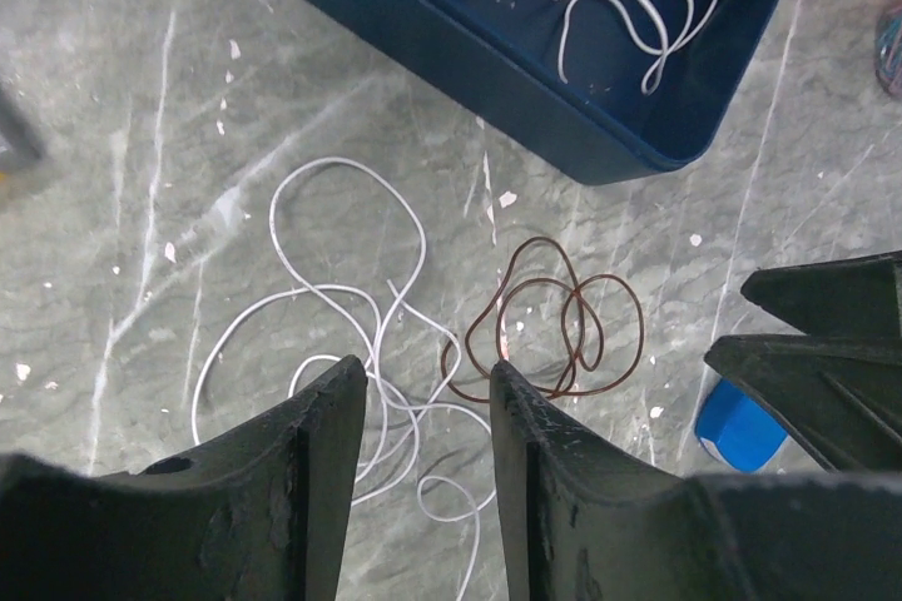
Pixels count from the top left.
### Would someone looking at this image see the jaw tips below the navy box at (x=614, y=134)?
yes

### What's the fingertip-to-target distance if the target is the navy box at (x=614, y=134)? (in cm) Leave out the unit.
12.0

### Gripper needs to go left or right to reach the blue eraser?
right

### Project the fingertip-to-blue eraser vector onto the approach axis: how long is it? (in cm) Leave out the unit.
4.8

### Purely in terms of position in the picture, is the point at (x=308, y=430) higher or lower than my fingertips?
lower

